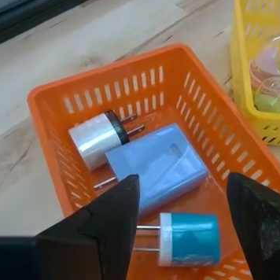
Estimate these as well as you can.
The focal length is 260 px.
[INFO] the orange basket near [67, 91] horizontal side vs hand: Left
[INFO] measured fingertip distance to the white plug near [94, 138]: 8.5cm
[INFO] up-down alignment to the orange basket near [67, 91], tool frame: Up by 3.0cm
